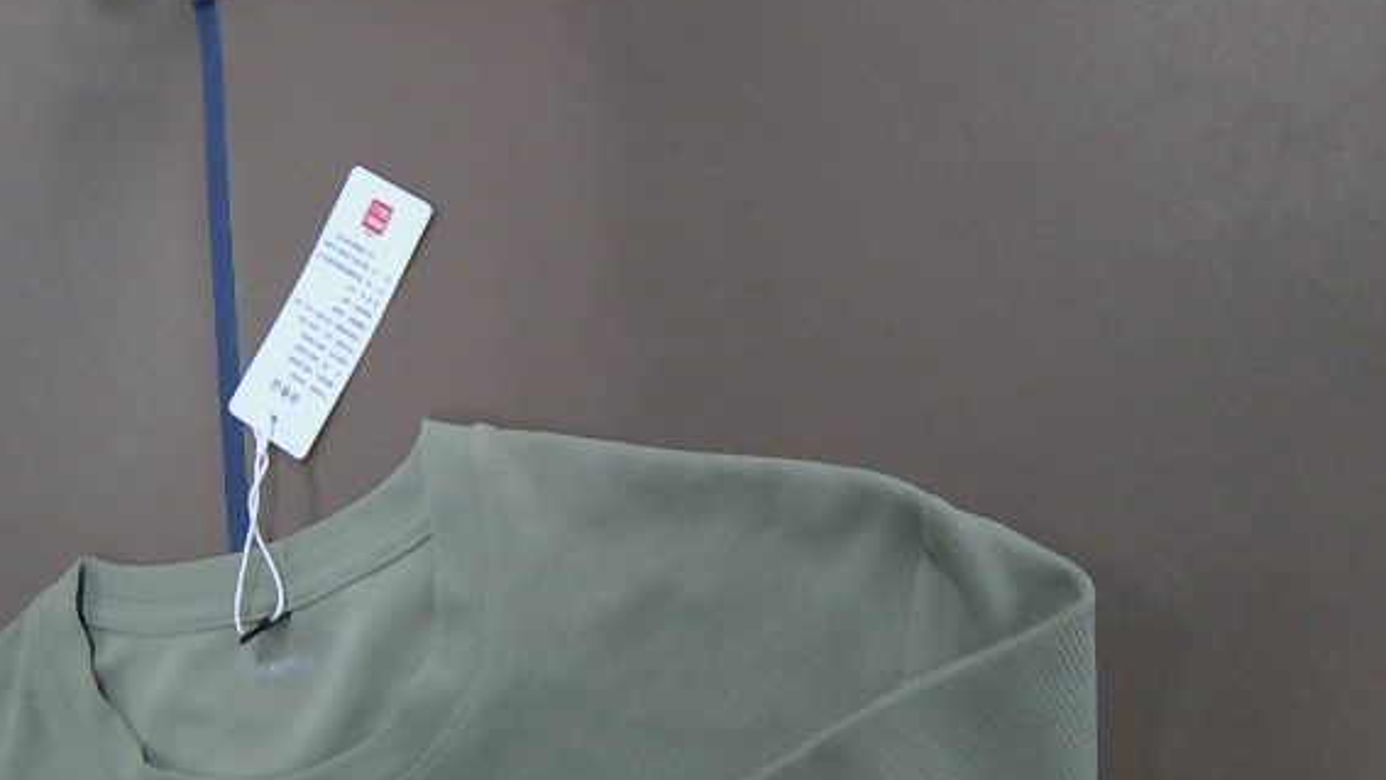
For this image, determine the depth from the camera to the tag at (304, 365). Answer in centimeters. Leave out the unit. 40.5
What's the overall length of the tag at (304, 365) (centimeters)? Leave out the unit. 9.5
